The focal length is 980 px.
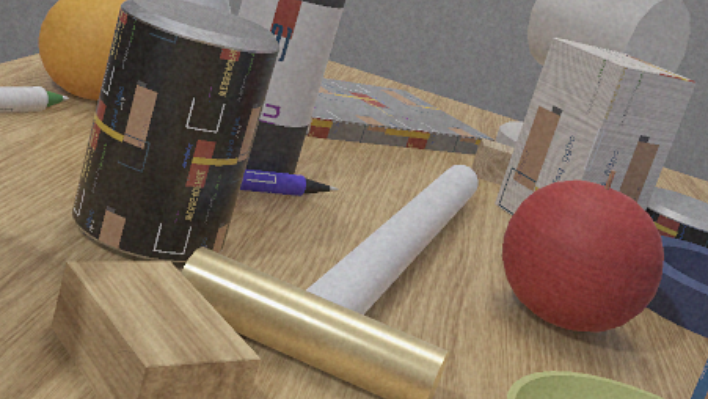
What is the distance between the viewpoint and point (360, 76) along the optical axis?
40.87 inches

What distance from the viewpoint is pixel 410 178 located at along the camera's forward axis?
71.3 cm

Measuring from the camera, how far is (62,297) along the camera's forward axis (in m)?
0.359

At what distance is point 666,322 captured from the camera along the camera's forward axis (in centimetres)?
58.2

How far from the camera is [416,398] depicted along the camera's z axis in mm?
379

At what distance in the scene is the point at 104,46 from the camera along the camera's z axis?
619 millimetres

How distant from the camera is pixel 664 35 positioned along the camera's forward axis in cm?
76.3

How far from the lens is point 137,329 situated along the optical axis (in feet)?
1.071

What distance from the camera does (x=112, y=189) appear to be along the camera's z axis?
431 millimetres
